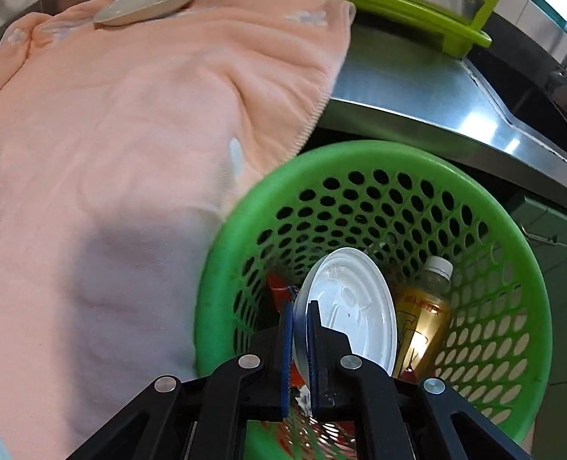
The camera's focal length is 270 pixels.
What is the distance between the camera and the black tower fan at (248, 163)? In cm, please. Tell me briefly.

This image doesn't seem to have a black tower fan in it.

